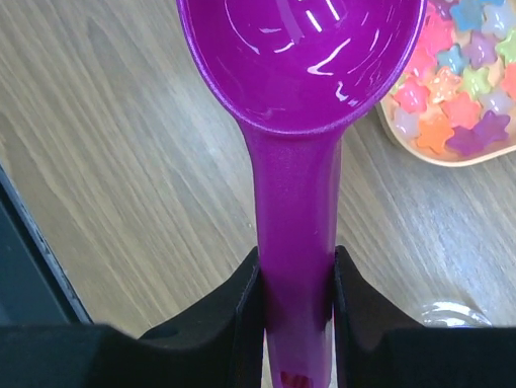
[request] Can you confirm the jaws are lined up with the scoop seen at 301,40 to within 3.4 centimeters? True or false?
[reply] False
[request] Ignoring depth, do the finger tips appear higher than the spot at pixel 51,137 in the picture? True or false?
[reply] False
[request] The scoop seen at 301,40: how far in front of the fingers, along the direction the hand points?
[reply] About 2.0 centimeters
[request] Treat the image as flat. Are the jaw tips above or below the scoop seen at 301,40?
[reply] Below
